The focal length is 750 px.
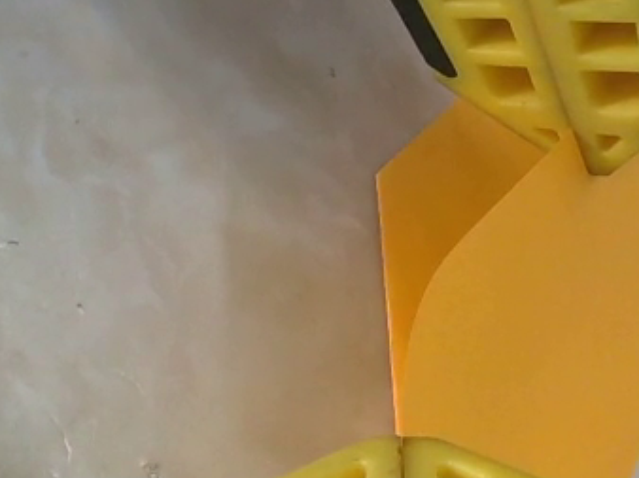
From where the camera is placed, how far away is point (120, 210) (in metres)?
0.15

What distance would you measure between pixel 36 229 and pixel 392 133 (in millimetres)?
88

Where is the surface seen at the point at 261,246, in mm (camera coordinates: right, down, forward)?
(-12, 1, 162)

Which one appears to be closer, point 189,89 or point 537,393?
point 537,393

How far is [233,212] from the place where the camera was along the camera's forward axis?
16.2 centimetres

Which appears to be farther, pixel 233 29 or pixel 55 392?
pixel 233 29

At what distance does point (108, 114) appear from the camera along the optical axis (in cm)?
15.8

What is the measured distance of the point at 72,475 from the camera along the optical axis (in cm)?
13.2

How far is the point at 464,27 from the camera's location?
12.2 centimetres

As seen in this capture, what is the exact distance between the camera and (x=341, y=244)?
17.1 cm

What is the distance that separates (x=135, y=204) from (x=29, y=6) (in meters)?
0.05

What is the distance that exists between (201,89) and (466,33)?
0.07m

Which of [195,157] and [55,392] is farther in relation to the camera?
[195,157]

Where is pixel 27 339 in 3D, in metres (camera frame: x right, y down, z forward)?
(-0.051, 0.017, 0.137)

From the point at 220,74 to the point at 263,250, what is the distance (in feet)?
0.14

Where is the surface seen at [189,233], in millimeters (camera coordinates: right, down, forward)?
(-26, -1, 156)

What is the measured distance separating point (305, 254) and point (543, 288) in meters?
0.05

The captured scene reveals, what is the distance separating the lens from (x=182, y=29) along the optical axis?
0.17 meters

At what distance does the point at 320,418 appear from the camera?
15.4 cm

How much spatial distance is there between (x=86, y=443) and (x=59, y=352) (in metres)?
0.02

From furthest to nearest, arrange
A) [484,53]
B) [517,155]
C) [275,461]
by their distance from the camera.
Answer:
[517,155] > [275,461] > [484,53]

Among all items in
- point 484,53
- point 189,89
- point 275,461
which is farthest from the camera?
point 189,89

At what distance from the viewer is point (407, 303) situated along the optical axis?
0.549ft
